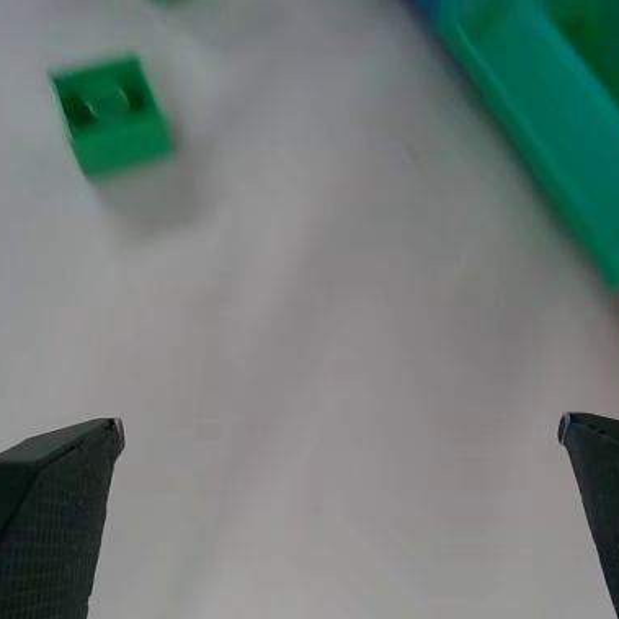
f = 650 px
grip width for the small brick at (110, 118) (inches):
1.3
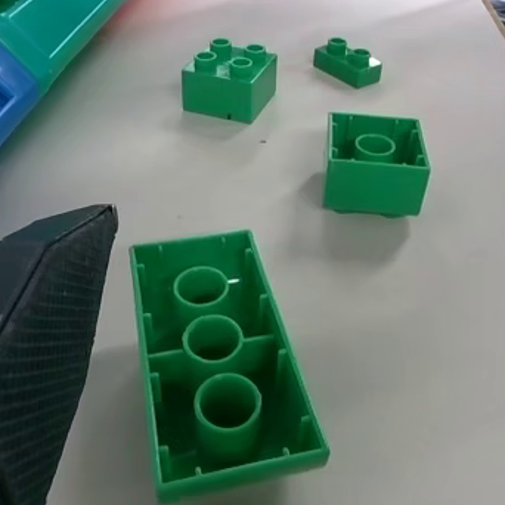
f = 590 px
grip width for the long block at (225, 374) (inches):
1.1
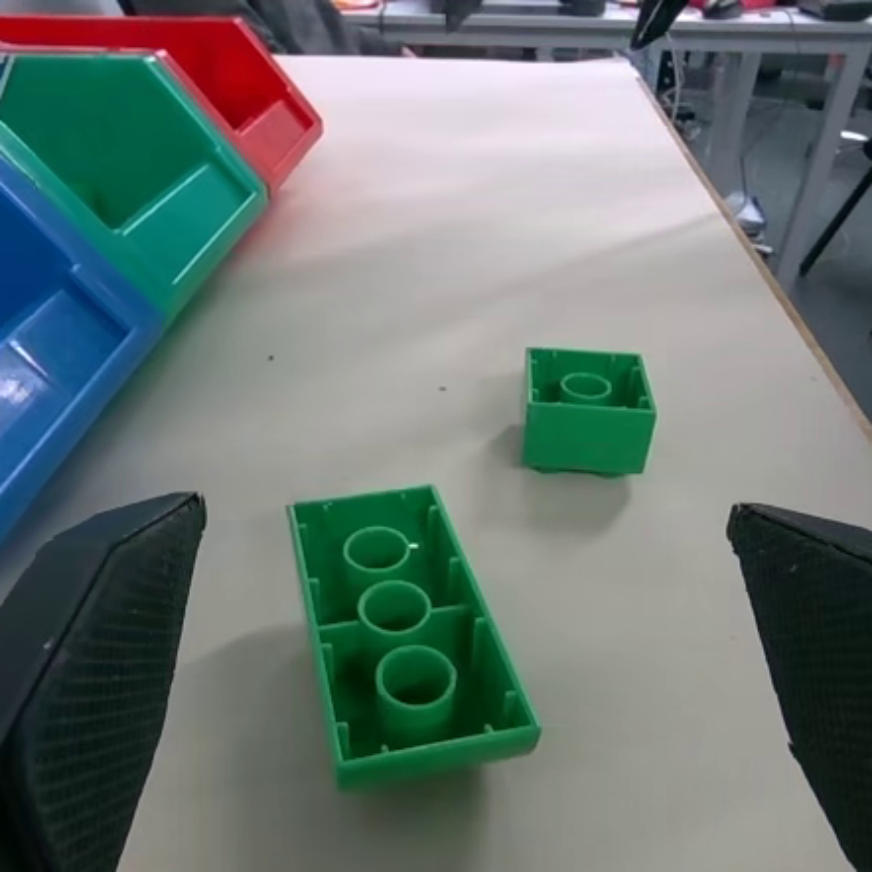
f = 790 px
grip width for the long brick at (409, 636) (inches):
1.2
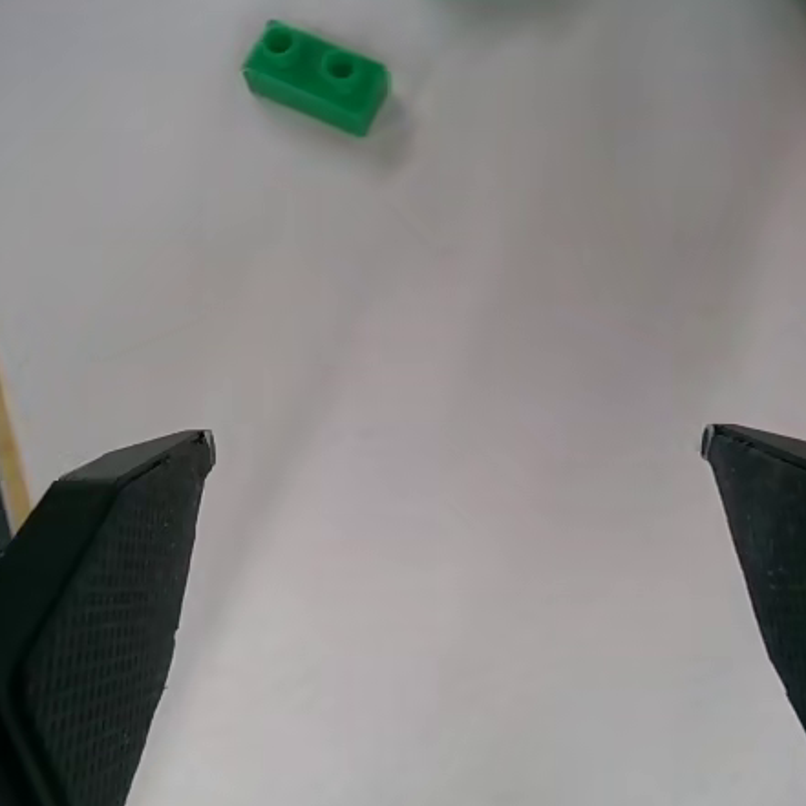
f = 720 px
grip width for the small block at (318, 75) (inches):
0.7
